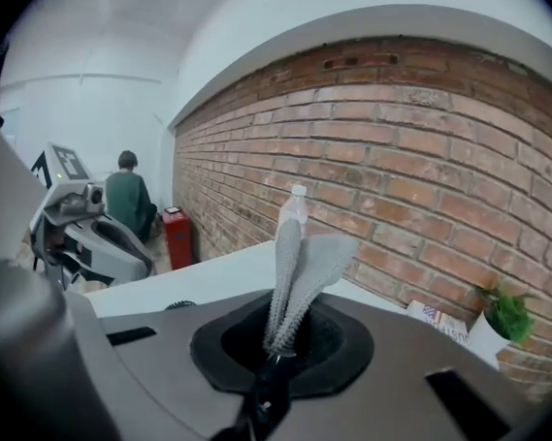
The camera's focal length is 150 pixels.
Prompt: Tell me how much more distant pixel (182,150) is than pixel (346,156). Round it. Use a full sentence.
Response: Pixel (182,150) is farther from the camera than pixel (346,156) by 109 cm.

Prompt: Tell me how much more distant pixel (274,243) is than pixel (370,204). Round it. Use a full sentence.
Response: Pixel (274,243) is farther from the camera than pixel (370,204) by 21 cm.

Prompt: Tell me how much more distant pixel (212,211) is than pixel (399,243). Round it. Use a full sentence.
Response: Pixel (212,211) is farther from the camera than pixel (399,243) by 65 cm.

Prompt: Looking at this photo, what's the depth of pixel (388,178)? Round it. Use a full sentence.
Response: The distance between the lens and pixel (388,178) is 28 cm.

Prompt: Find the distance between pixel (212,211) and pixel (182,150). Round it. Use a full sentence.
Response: The vector from pixel (212,211) to pixel (182,150) has a length of 109 cm.

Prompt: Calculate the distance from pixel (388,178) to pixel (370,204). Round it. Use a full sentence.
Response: The straight-line distance between pixel (388,178) and pixel (370,204) is 7 cm.

